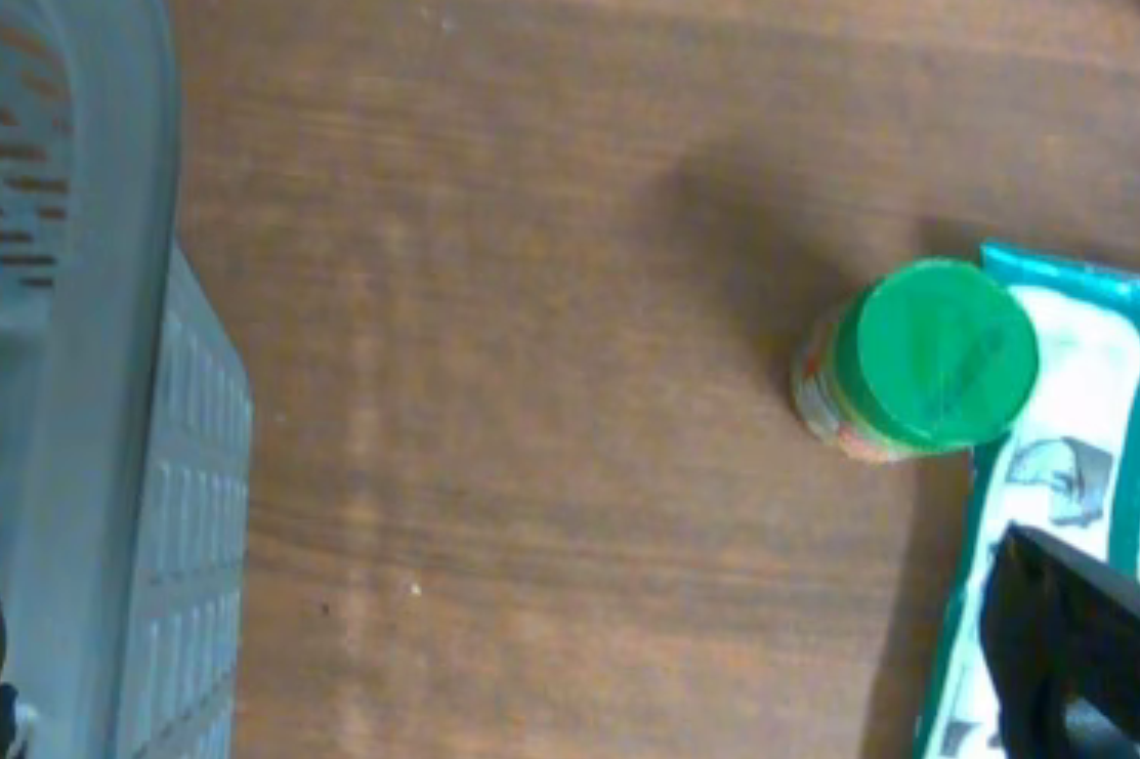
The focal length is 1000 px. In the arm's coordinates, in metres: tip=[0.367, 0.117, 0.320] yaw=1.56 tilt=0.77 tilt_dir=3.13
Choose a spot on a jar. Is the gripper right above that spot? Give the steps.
Jar: pixel (914, 373)
Where the gripper would land: (496, 572)
Gap right in the image ~ 0.147 m
Gap up in the image ~ 0.068 m
Image right, in the arm's axes = (cos(yaw), sin(yaw)) = (cos(1.56), sin(1.56)) = (0.011, 1.000)
Image up, in the arm's axes = (-sin(yaw), cos(yaw)) = (-1.000, 0.011)
Move = gap right * image right + gap up * image up = 0.147 * (0.011, 1.000) + 0.068 * (-1.000, 0.011) = (-0.066, 0.148) m
New position = tip + move = (0.367, 0.117) + (-0.066, 0.148) = (0.301, 0.265) m
Length of the move = sqrt((-0.066)**2 + 0.148**2) = 0.162 m
Lined up (within 0.02 m)? 0.162 >= 0.02, so no
